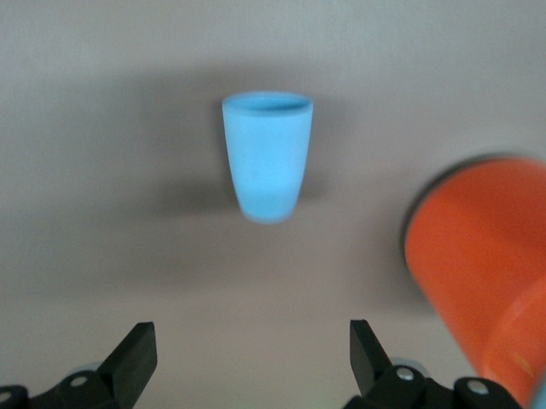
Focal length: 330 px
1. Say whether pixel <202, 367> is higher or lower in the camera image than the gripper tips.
In the camera image, pixel <202, 367> appears lower than the gripper tips.
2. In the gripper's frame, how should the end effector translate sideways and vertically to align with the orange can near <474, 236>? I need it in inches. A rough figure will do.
It's 7in right and 1in up in the gripper's frame.
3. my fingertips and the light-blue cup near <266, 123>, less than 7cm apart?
No
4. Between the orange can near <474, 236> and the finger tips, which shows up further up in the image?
In the image, the orange can near <474, 236> appears further up.
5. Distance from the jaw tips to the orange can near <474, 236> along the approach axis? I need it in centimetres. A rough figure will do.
Around 11cm forward.
